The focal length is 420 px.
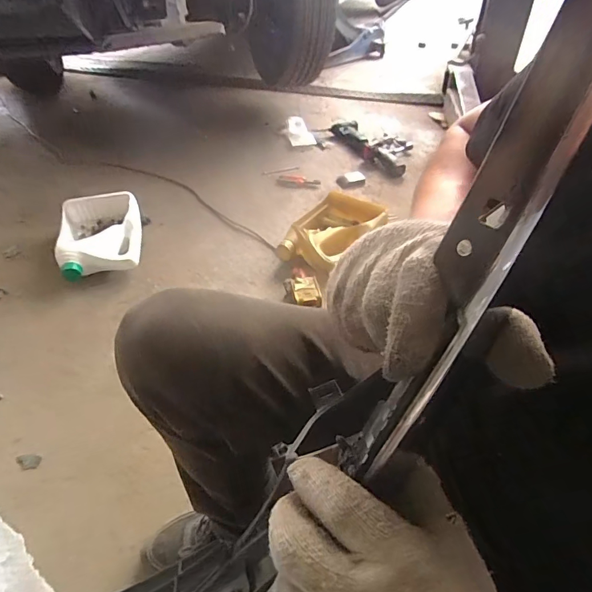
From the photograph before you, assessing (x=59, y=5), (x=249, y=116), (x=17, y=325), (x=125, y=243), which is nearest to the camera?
(x=17, y=325)

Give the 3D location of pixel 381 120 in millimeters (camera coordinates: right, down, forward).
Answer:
(385, -787, 1891)

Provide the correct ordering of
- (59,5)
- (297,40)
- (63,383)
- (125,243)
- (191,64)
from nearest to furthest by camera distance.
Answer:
1. (63,383)
2. (125,243)
3. (59,5)
4. (297,40)
5. (191,64)

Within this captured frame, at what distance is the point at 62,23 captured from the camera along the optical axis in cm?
131.9

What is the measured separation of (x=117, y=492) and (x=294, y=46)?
1.662 metres

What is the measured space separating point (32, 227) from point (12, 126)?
994mm

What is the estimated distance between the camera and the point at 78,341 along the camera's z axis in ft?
3.178

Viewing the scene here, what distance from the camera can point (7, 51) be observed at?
1.483 meters

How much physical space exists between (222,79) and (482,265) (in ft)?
7.765

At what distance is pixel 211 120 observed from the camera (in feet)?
5.861

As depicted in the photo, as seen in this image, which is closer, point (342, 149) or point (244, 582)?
point (244, 582)

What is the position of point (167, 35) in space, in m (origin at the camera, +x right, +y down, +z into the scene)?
(-0.402, -0.818, 1.324)

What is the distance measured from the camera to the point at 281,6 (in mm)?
1494

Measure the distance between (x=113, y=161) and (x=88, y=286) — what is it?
2.216 ft

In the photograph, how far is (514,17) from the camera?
179.4cm

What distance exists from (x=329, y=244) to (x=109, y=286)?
58.8 centimetres

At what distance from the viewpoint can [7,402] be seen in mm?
848

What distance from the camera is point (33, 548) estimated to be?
64.1cm

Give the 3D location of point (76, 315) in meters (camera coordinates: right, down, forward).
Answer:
(-0.542, 0.048, 1.038)

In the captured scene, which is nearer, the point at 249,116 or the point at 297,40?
the point at 297,40

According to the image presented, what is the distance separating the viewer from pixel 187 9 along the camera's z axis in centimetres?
155.0

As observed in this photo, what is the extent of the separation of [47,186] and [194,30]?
0.700m

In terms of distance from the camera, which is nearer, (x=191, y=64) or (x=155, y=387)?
(x=155, y=387)
